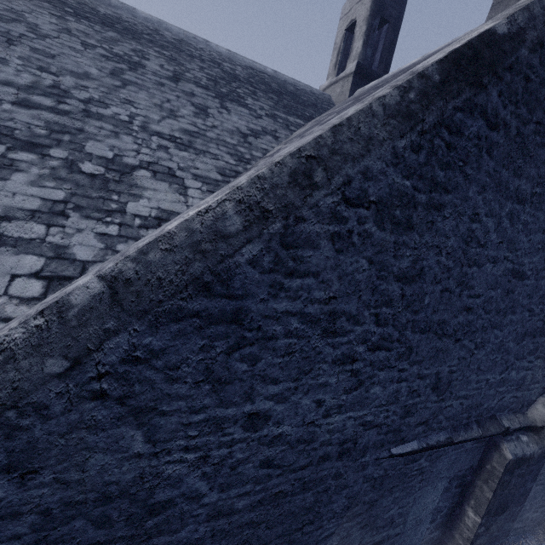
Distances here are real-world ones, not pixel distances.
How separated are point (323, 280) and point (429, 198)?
1.17 metres

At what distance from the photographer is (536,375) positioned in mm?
4145

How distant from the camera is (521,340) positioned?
376cm

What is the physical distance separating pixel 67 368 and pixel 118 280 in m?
0.53

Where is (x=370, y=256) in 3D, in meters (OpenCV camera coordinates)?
(0.78, -0.12, 2.16)

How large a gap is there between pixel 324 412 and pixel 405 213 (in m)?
1.84

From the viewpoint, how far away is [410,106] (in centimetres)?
197

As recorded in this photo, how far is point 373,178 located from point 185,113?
4.30 m

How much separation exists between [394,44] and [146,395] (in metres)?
10.7

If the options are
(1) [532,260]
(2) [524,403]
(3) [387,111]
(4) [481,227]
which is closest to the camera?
(3) [387,111]

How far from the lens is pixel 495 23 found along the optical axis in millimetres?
2219

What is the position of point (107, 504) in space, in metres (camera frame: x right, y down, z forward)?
(-1.07, 1.51, 1.77)

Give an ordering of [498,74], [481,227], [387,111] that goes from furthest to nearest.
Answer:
[481,227] > [498,74] > [387,111]

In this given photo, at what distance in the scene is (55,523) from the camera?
166 centimetres

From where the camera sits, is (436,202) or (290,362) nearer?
(290,362)

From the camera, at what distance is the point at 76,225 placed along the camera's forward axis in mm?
3002

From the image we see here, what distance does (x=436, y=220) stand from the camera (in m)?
2.37

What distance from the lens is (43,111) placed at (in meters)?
3.62

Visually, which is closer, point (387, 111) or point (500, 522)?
point (387, 111)

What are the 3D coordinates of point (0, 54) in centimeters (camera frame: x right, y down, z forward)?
(-384, -309, 385)

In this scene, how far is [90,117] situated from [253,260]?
3936 millimetres

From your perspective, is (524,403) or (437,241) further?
(524,403)

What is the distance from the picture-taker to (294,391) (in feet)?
7.20
